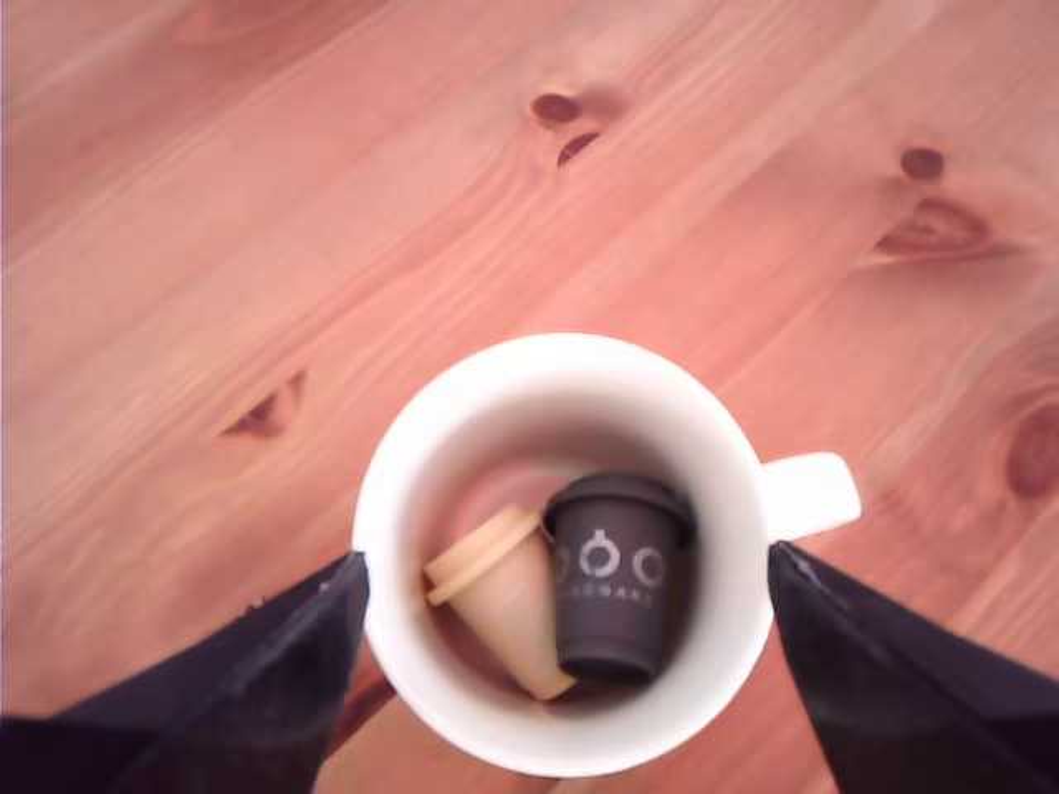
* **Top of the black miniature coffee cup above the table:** 0.060 meters
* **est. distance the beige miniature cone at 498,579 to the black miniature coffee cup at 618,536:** 0.031 meters
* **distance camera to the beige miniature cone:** 0.174 meters
